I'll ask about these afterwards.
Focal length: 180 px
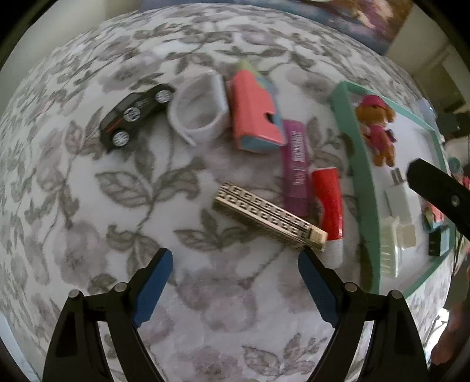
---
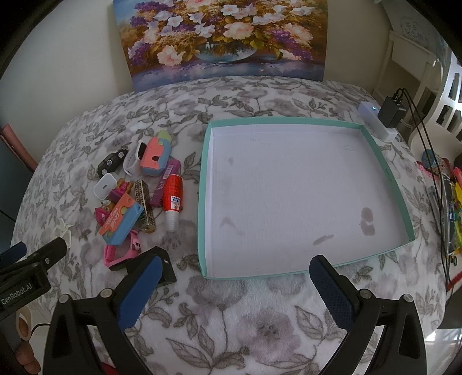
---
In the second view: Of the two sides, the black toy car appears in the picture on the left.
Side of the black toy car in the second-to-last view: left.
